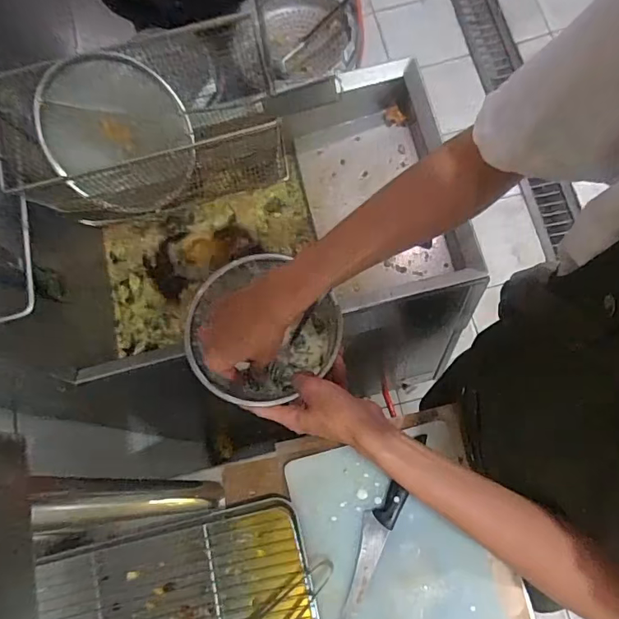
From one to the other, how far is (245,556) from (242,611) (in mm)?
66

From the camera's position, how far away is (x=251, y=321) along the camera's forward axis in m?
0.487

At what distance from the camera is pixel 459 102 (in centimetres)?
184.8

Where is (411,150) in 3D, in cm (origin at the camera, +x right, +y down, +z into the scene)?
(18.0, -26.5, 83.9)

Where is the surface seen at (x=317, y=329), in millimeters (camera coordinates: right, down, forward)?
(15, 28, 602)

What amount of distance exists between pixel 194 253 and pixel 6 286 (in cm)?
31.0

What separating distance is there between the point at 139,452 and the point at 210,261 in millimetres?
482

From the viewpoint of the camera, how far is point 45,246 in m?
0.885

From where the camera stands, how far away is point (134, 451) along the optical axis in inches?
42.12

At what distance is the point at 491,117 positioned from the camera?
1.227 feet

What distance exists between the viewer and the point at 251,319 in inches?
19.17

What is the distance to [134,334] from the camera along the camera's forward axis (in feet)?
2.823

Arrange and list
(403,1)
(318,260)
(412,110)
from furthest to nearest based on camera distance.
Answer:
1. (403,1)
2. (412,110)
3. (318,260)

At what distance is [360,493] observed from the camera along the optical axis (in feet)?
1.999

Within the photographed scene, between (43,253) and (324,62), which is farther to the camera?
(324,62)

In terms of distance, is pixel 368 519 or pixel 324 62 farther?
pixel 324 62

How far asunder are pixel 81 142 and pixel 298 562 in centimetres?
63.5

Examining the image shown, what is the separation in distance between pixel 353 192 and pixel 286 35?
45.9cm

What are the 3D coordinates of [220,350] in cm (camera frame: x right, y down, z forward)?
(-8.6, 4.5, 49.8)

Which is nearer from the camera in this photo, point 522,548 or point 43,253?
point 522,548

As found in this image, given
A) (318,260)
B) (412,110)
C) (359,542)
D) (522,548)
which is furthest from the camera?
(412,110)

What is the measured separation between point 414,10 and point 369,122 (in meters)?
1.434

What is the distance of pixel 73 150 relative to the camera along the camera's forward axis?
0.718m
